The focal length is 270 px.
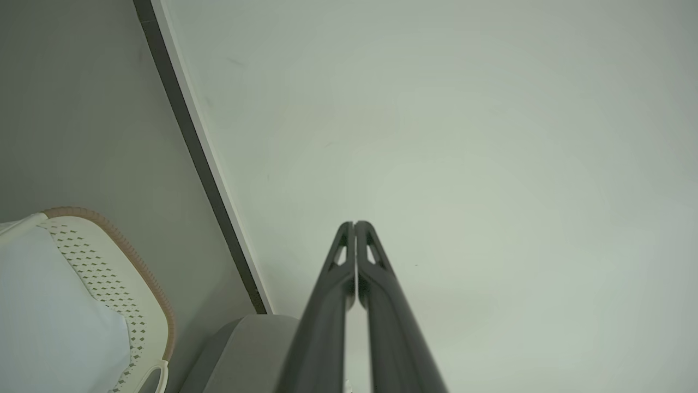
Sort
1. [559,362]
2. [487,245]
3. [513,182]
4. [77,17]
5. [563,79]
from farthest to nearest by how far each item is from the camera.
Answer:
[559,362]
[487,245]
[513,182]
[563,79]
[77,17]

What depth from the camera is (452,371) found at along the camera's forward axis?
1.097 meters

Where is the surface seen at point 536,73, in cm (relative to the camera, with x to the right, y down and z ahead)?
(39.2, -28.3, 54.4)

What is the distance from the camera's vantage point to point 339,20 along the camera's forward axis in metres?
0.529

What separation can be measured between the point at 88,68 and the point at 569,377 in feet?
5.933

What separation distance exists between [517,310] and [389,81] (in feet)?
2.801

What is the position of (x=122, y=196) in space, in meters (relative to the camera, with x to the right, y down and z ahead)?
(-0.447, -0.022, 0.506)

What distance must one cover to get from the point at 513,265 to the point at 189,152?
97.9cm

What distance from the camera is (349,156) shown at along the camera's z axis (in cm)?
67.2

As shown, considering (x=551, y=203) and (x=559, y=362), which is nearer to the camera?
(x=551, y=203)

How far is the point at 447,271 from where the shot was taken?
834mm

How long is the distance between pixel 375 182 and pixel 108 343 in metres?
0.615

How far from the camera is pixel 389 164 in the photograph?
675 mm

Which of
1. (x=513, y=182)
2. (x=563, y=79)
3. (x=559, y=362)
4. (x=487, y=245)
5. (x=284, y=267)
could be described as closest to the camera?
(x=563, y=79)

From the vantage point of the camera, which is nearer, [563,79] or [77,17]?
[77,17]

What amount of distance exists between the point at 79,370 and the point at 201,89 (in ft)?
1.892

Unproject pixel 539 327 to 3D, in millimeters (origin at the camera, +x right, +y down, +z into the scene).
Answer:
(677, 429, 925)

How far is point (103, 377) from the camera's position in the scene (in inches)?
14.97

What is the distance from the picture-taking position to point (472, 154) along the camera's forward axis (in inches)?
25.37

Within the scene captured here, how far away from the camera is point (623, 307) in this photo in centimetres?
84.4

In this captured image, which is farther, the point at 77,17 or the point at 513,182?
the point at 513,182

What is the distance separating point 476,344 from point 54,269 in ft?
3.904

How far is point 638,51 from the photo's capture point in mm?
499
